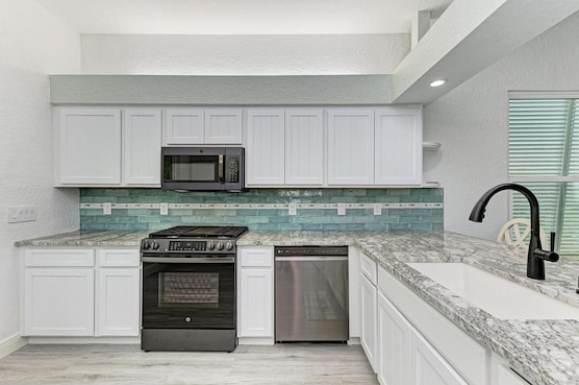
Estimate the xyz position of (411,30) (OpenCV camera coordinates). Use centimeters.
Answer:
(116, -153, 324)

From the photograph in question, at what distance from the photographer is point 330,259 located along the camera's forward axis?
278cm

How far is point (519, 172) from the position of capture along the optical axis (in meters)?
3.65

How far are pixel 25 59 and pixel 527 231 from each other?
188 inches

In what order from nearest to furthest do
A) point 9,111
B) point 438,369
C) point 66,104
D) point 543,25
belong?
1. point 438,369
2. point 543,25
3. point 9,111
4. point 66,104

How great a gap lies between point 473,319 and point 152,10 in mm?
3371

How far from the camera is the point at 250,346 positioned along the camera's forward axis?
9.21 feet

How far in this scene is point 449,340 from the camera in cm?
116

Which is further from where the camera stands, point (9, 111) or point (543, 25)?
point (9, 111)

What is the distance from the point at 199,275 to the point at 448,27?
7.92 feet

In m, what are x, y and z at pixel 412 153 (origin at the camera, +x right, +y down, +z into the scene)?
(1.16, -0.36, 3.20)

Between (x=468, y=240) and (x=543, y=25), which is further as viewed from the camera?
(x=468, y=240)

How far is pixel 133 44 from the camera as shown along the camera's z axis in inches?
140

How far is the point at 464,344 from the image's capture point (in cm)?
106

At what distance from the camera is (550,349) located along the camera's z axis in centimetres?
82

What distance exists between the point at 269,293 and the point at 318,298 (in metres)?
0.40

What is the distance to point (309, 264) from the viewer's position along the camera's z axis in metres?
2.78

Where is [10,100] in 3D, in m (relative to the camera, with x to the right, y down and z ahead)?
(-2.20, -0.72, 2.68)

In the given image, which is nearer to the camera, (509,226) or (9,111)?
(9,111)

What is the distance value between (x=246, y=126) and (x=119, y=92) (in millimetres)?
1216

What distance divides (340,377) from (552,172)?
3141 millimetres

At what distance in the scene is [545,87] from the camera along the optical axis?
141 inches

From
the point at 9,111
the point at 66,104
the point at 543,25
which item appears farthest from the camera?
the point at 66,104
